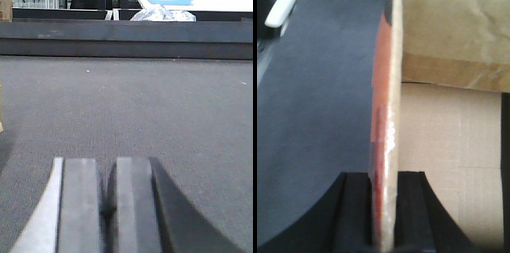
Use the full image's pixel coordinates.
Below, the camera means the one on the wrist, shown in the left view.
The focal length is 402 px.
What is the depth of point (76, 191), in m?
0.094
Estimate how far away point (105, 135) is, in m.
0.553
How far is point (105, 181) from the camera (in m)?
0.488
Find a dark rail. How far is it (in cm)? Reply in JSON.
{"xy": [171, 42], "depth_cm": 93.3}
